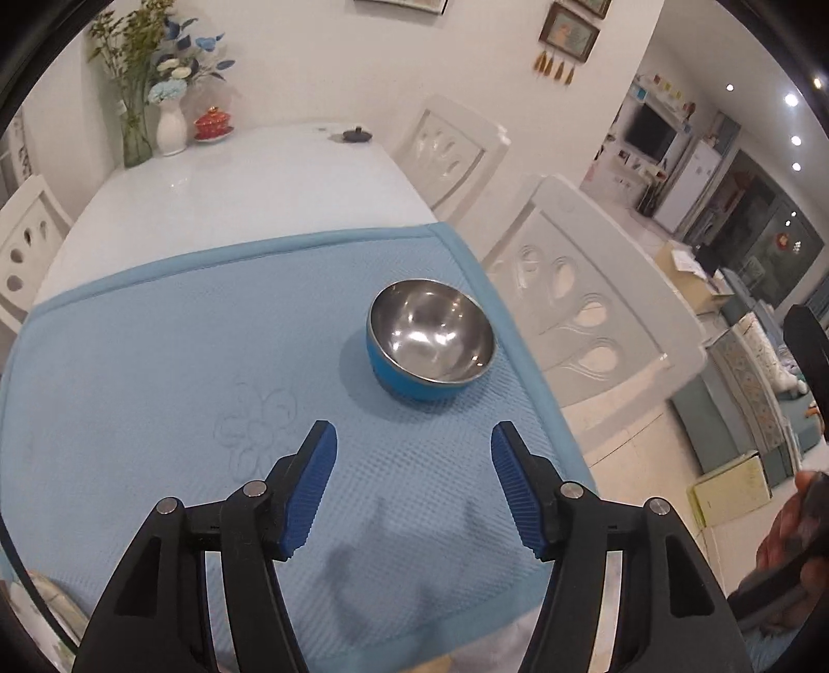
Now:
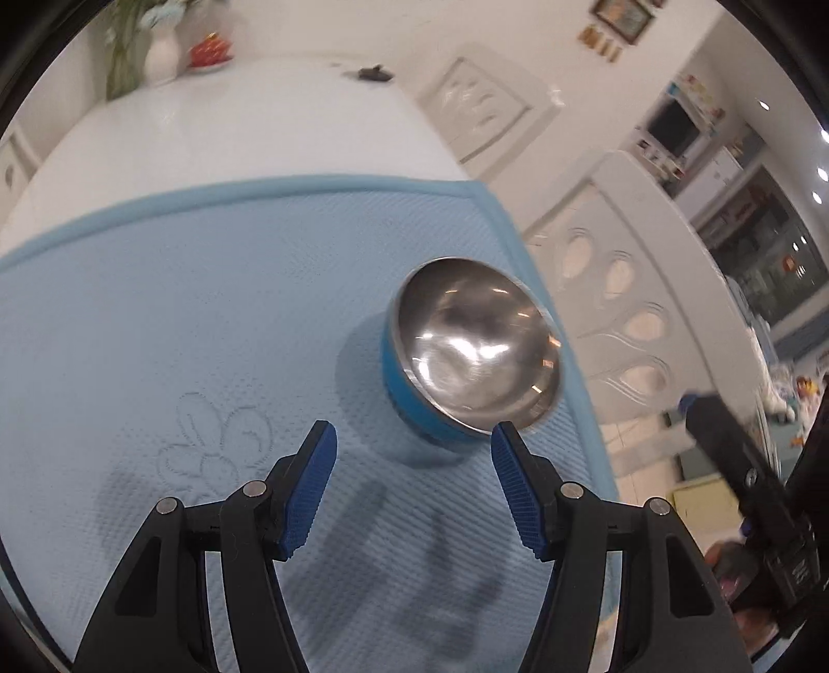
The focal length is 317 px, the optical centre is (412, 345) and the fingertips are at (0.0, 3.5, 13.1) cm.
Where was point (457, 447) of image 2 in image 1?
[430, 411]
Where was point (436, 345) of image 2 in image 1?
[403, 339]
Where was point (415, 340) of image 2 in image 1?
[388, 338]
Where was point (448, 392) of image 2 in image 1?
[416, 370]
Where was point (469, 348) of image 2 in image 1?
[427, 338]
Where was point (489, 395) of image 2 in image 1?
[445, 367]
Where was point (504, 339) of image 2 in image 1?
[451, 328]
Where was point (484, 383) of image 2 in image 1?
[440, 360]
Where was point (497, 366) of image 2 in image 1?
[449, 347]
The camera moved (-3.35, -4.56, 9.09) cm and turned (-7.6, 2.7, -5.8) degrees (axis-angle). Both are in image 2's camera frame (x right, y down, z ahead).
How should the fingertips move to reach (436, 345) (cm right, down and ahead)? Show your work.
Same point in image 1: (403, 339)
Lens distortion: small
Corrected for the turn = (403, 339) rotated by (7.6, -2.7, 5.8) degrees = (391, 295)
Parallax in y = 295 − 345 = -50 px
Pixels from centre = 295 − 345 = -50 px
Depth = (focal length × move down − pixels from centre × move ahead) ÷ parallax = (317 × (-4.56) − (-50) × 9.09) ÷ (-50) = (-1445.52 − (-454.5)) ÷ (-50) = -991.02 ÷ (-50) = 19.8 cm
Right of the camera = (x − centre x) × depth ÷ focal length = (436 − 412) × 19.8 ÷ 317 = 1.5 cm
Down from the camera = (y − centre y) × depth ÷ focal length = (345 − 345) × 19.8 ÷ 317 = 0.0 cm
Offset = (right, down, depth) − fingertips = (1.5, 0.0, 19.8) − (0.0, 3.5, 13.1) = (1.5, -3.5, 6.7) cm
If I closed now, would that point be between the fingertips? no
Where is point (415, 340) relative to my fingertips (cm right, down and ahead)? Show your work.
Same point in image 1: (388, 338)
Lens distortion: small
Corrected for the turn = (388, 338) rotated by (7.6, -2.7, 5.8) degrees = (376, 292)
Parallax in y = 292 − 340 = -48 px
Pixels from centre = 292 − 345 = -53 px
Depth = (focal length × move down − pixels from centre × move ahead) ÷ parallax = (317 × (-4.56) − (-53) × 9.09) ÷ (-48) = (-1445.52 − (-481.77)) ÷ (-48) = -963.75 ÷ (-48) = 20.1 cm
Right of the camera = (x − centre x) × depth ÷ focal length = (415 − 412) × 20.1 ÷ 317 = 0.2 cm
Down from the camera = (y − centre y) × depth ÷ focal length = (340 − 345) × 20.1 ÷ 317 = -0.3 cm
Offset = (right, down, depth) − fingertips = (0.2, -0.3, 20.1) − (0.0, 3.5, 13.1) = (0.2, -3.8, 7.0) cm
If I closed now, would that point be between the fingertips? no
